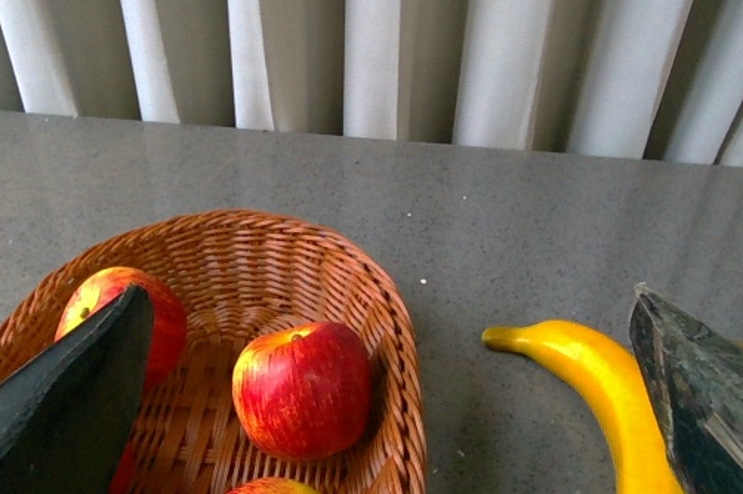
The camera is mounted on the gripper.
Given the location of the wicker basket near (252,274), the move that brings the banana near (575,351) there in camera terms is 8.5 in left, 1.6 in up and 2.1 in forward.
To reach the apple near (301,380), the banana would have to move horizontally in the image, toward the left.
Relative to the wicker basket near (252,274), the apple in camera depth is closer.
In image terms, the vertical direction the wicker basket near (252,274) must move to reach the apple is down.
